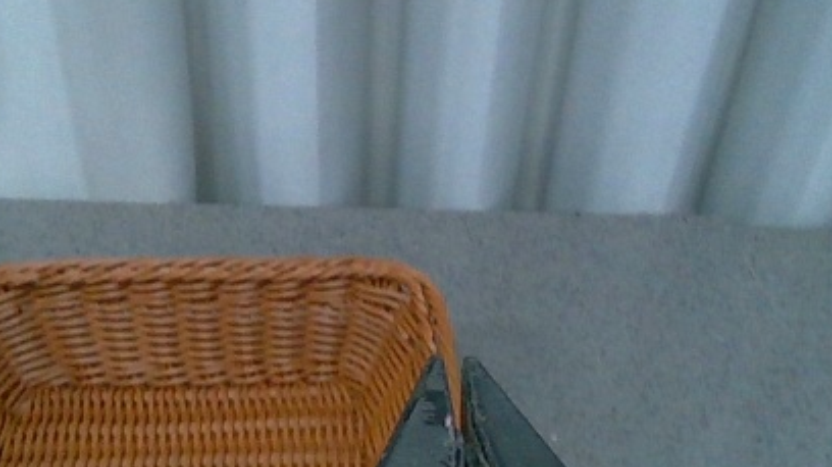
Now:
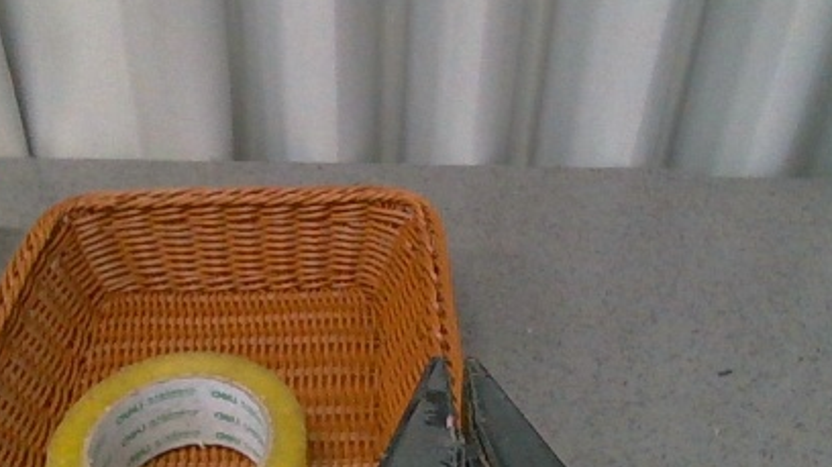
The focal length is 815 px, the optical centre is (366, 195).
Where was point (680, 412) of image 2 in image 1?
out of view
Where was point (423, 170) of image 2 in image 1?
[419, 216]
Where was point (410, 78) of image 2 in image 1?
[405, 108]
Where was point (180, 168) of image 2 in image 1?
[133, 211]
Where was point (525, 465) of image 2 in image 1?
on the gripper
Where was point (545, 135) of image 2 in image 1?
[561, 174]
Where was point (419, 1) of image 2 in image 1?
[417, 18]
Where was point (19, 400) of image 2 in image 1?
out of view
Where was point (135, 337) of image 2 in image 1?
[57, 454]
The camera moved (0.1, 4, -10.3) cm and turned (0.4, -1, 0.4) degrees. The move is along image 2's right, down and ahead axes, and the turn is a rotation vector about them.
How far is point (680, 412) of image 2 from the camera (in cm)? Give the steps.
Match in image 1: out of view, so can't triangulate
Depth ≈ 45.1 cm
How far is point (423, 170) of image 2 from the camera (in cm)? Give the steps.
Match in image 1: (419, 216)
Lens distortion: small
Without the rotation = (419, 216) rotated by (-0.4, 1, -0.4) degrees = (433, 221)
Disparity in y = 221 − 170 = 51 px
Pixels from centre = 221 − 195 = 26 px
Depth = (focal length × move down − pixels from centre × move ahead) / disparity = (815 × 4 − 26 × (-10.3)) / 51 = (3260 − (-267.8)) / 51 = 3527.8 / 51 = 69.2 cm
